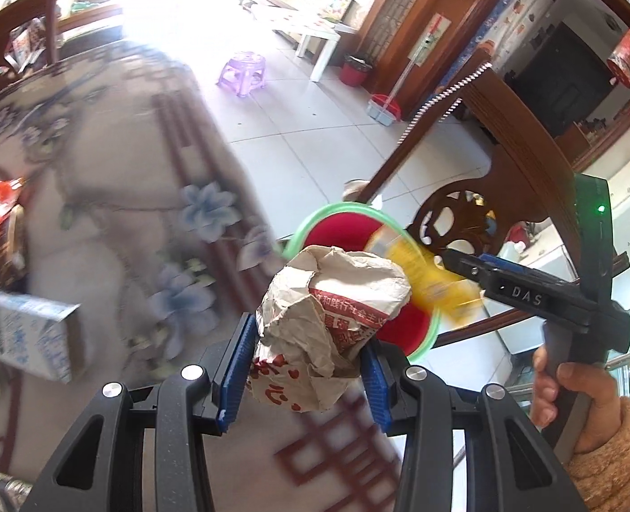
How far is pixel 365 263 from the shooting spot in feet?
0.339

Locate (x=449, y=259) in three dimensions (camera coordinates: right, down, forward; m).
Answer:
(0.112, 0.003, 0.211)

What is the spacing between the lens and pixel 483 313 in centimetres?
138.1

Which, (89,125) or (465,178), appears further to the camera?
(465,178)

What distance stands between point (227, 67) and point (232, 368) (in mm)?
1833

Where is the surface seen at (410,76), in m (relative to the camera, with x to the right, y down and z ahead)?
(0.740, -1.361, 1.688)

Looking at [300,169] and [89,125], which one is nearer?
[89,125]

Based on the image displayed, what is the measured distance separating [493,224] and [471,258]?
26.0 centimetres

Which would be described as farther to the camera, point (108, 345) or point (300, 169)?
point (300, 169)

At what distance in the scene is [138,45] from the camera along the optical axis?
32.6 cm

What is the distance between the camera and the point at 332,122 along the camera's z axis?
5.345 feet

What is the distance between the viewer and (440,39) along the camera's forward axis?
135.6 centimetres

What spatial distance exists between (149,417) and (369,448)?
0.200 m

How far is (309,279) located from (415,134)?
438 mm

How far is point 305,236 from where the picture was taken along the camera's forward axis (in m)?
0.355

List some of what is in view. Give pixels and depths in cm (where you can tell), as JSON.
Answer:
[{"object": "blue-and-white carton", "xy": [18, 333]}, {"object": "flowered table", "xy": [103, 175], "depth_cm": 21.3}, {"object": "blurred carton", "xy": [422, 265]}, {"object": "crumpled brown paper bag", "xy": [332, 310], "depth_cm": 9.3}, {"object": "purple stool", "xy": [244, 72], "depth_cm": 137.2}]

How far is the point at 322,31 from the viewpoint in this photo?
1.425 m

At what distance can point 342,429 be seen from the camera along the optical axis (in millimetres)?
194
